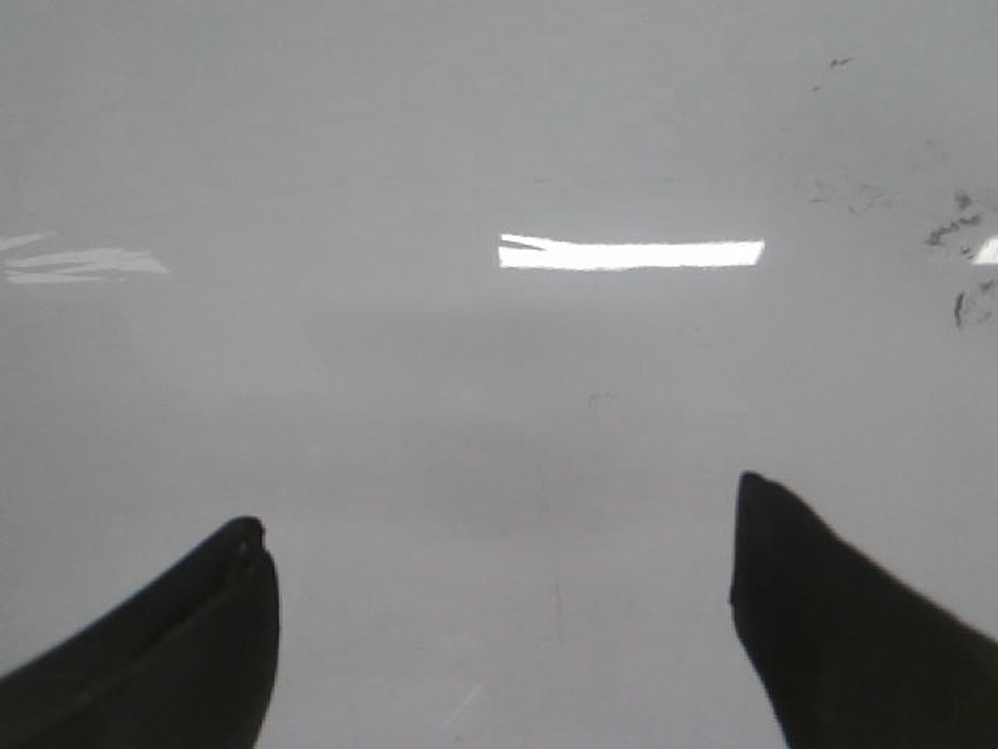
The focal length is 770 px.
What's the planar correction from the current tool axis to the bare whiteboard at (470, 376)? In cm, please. It's 1.6 centimetres to the left and 6.3 centimetres down.
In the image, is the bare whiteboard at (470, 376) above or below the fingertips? The bare whiteboard at (470, 376) appears above the fingertips in the image.
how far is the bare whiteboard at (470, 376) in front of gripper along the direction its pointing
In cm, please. About 23.3 centimetres.
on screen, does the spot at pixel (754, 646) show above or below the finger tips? The spot at pixel (754, 646) appears below the finger tips in the picture.
